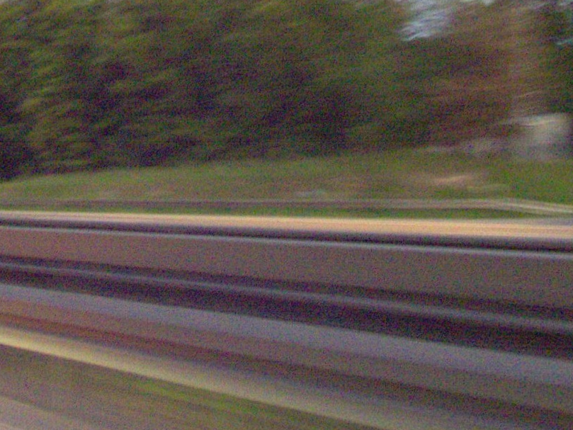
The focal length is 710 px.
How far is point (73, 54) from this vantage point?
50091 millimetres

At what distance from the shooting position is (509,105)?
35112 mm

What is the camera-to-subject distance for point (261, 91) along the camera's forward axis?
137 feet

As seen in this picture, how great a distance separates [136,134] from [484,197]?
77.9 ft

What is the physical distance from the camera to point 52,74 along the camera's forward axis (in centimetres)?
4980

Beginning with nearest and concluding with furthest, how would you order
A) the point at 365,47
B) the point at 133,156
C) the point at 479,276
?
the point at 479,276 < the point at 365,47 < the point at 133,156

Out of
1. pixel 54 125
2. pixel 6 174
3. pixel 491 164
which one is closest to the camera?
pixel 491 164

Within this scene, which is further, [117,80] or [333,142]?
[117,80]

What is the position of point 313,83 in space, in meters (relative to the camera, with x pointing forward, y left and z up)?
(43.54, -1.51, 7.74)

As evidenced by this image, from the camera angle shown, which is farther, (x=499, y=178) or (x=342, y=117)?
(x=342, y=117)

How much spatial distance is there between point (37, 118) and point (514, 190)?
35948 mm

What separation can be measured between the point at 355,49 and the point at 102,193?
1770 centimetres

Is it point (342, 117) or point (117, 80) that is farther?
point (117, 80)

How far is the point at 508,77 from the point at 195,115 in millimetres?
21061

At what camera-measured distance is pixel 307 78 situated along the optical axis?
152 feet

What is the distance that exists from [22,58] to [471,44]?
37908 mm

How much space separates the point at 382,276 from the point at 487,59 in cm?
3150

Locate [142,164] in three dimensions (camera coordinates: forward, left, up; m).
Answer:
(48.51, 10.01, 3.38)

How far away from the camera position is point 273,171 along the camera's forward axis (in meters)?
37.6

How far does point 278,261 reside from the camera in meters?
3.47

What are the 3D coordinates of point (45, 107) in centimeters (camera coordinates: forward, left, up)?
(5109, 1816, 789)

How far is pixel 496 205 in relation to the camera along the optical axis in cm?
3017

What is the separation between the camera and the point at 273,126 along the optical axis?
43.6 meters
